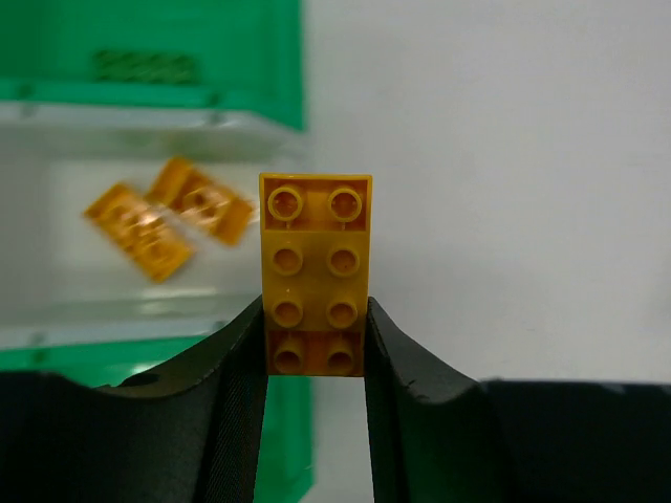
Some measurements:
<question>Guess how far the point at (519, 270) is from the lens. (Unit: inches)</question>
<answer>Roughly 13.6 in.</answer>
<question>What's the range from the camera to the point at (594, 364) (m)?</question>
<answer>Roughly 0.365 m from the viewpoint.</answer>
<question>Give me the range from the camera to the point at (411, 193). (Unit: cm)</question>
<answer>About 32.3 cm from the camera.</answer>
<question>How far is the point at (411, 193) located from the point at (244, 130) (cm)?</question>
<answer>They're about 14.9 cm apart.</answer>
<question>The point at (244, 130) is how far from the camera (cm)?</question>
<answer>Estimated at 22.5 cm.</answer>
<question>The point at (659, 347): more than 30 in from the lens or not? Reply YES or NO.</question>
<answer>NO</answer>
